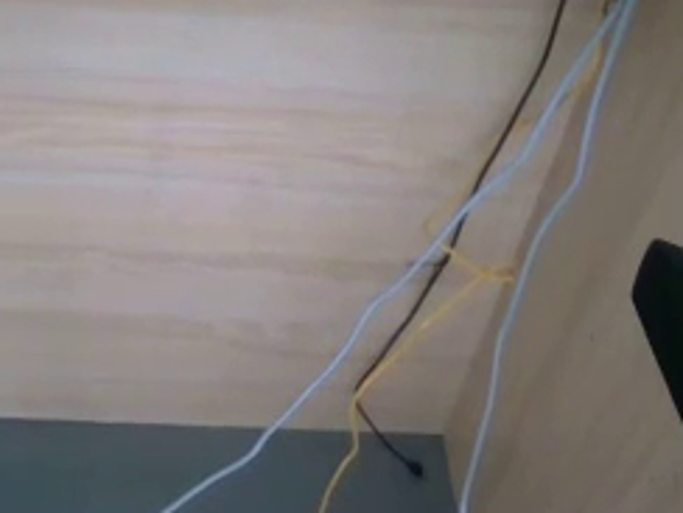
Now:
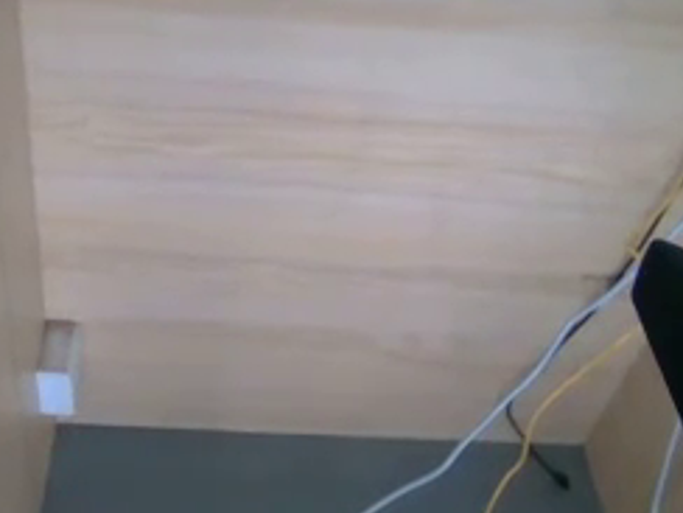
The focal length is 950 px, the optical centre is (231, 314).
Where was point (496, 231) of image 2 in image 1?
[312, 217]
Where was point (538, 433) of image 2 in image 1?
[387, 422]
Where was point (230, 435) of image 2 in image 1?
[85, 425]
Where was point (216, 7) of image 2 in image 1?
out of view
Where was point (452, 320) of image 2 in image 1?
[285, 308]
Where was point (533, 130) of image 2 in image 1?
[328, 114]
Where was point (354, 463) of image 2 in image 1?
[206, 453]
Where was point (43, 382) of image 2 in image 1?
out of view
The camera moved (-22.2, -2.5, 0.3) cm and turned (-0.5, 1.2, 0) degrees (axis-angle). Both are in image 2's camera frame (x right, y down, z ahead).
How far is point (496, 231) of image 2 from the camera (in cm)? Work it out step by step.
Same point in image 1: (312, 217)
Lens distortion: small
Corrected for the turn = (312, 217) rotated by (0.5, -1.2, 0) degrees = (292, 209)
Disparity in x = 292 - 496 = -204 px
Pixels from centre = 292 - 231 = 61 px
Depth = (focal length * move right - pixels from centre * move ahead) / disparity = (950 * (-22.2) - 61 * 0.3) / (-204) = (-21090 - 18.3) / (-204) = -21108.3 / (-204) = 103.5 cm
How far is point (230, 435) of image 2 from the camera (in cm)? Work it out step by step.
Same point in image 1: (85, 425)
Lens distortion: small
Corrected for the turn = (85, 425) rotated by (0.5, -1.2, 0) degrees = (65, 417)
Disparity in x = 65 - 230 = -165 px
Pixels from centre = 65 - 231 = -166 px
Depth = (focal length * move right - pixels from centre * move ahead) / disparity = (950 * (-22.2) - (-166) * 0.3) / (-165) = (-21090 - (-49.8)) / (-165) = -21040.2 / (-165) = 127.5 cm
